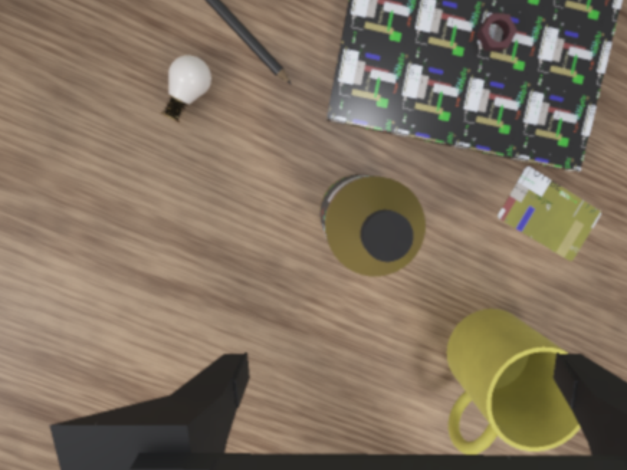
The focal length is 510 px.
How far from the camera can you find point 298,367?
0.471 metres

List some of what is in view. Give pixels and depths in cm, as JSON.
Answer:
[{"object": "nut", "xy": [505, 28], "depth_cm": 40.7}, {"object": "pen", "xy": [225, 12], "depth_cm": 42.0}, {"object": "mug", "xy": [516, 391], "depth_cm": 45.7}, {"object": "card", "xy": [548, 213], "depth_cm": 45.7}, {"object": "book", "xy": [443, 63], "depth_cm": 41.7}, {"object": "bulb", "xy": [186, 84], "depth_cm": 40.7}]

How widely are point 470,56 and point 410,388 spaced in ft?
0.988

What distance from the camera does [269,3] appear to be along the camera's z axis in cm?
42.9

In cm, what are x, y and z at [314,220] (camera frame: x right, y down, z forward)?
(0.2, -1.2, 45.3)

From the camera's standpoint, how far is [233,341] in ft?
1.528

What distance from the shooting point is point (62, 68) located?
43.2cm

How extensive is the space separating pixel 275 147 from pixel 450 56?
0.165 meters

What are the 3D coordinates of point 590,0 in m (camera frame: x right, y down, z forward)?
(0.232, -0.196, 0.412)

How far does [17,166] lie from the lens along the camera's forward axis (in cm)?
44.2

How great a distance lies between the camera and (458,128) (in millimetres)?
424

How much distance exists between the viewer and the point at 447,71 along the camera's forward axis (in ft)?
1.370

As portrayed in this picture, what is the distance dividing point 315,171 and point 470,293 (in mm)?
182

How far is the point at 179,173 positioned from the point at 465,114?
24.7 centimetres

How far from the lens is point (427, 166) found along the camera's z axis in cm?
44.9
